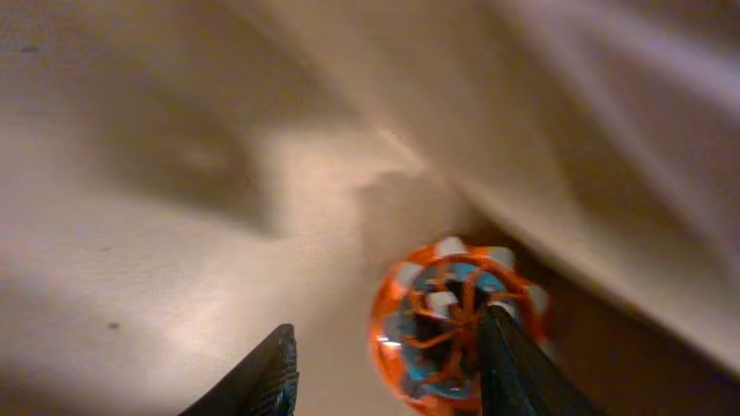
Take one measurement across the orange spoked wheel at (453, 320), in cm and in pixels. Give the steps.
Physical size ≈ 5.9 cm
Edges: (389, 385), (513, 260)
Apparent size = √((513 - 389)² + (385 - 260)²) = 176 px
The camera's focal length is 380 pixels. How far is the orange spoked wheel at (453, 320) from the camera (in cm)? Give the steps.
Depth = focal length · physical size / apparent size = 380 · 5.9 / 176 = 12.7 cm
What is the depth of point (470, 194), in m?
0.128
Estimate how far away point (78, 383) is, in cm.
11.6
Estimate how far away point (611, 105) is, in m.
0.131
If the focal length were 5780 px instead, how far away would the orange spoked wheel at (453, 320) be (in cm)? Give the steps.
Depth = focal length · physical size / apparent size = 5780 · 5.9 / 176 = 193.8 cm
